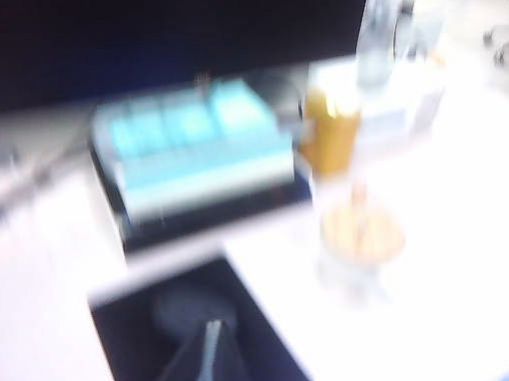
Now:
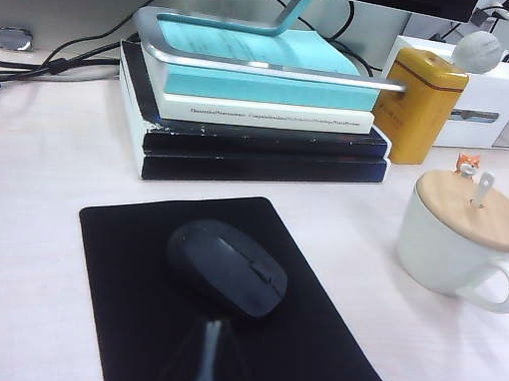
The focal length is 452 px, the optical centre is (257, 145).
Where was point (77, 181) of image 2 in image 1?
[80, 276]
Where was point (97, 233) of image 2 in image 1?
[102, 316]
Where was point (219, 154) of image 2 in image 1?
[178, 224]
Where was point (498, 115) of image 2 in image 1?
[405, 110]
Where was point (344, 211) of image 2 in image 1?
[282, 239]
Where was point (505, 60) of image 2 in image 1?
[408, 54]
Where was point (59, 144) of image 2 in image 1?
[60, 247]
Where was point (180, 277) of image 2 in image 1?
[164, 335]
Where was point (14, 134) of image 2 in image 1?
[26, 248]
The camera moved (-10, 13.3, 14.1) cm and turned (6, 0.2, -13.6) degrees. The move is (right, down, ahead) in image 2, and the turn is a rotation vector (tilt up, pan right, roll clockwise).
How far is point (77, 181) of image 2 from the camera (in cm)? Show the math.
Same point in image 1: (80, 276)
Lens distortion: small
Corrected for the turn = (80, 276) rotated by (-6, -0.2, 13.6) degrees = (40, 281)
Shift in y = 281 - 181 = 100 px
Pixels from centre = 281 - 145 = 136 px
Depth = (focal length * move down - pixels from centre * move ahead) / shift = (452 * 13.3 - 136 * 14.1) / 100 = (6011.6 - 1917.6) / 100 = 4094 / 100 = 40.9 cm
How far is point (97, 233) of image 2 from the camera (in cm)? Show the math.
Same point in image 1: (102, 316)
Lens distortion: small
Corrected for the turn = (102, 316) rotated by (-6, -0.2, 13.6) degrees = (50, 328)
Shift in y = 328 - 233 = 95 px
Pixels from centre = 328 - 145 = 183 px
Depth = (focal length * move down - pixels from centre * move ahead) / shift = (452 * 13.3 - 183 * 14.1) / 95 = (6011.6 - 2580.3) / 95 = 3431.3 / 95 = 36.1 cm
